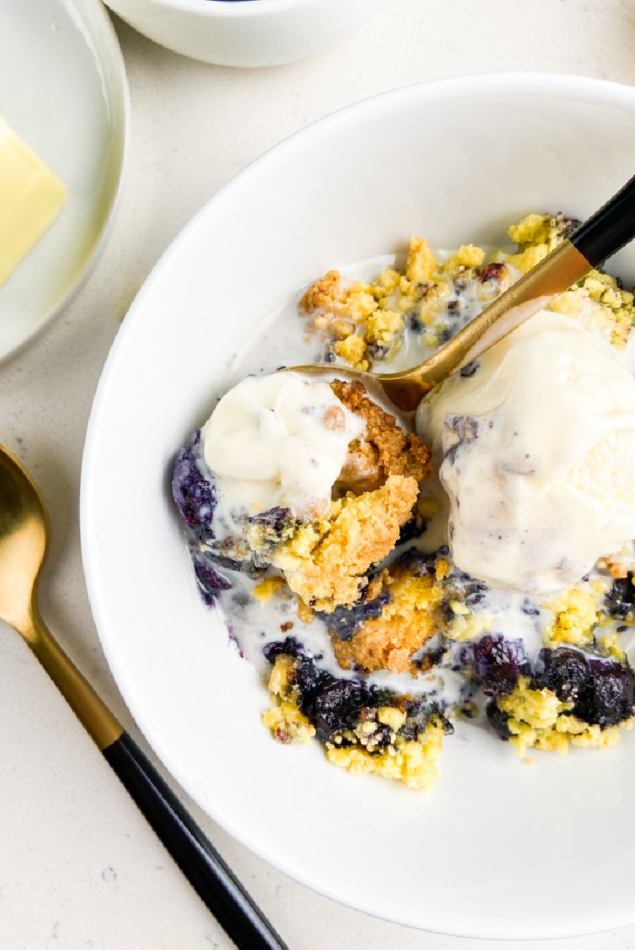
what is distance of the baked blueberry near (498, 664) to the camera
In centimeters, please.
I'd say 23.1 cm.
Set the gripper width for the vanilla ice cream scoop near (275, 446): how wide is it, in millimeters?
Around 33 mm, I'd say.
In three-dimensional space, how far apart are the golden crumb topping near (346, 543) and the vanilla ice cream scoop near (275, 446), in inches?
It comes to 0.9 in.
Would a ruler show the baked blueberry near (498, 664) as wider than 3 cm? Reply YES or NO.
NO
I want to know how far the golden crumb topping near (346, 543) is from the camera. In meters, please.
I'd say 0.216 m.
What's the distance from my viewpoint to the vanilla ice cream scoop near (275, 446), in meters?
Roughly 0.218 m from the viewpoint.
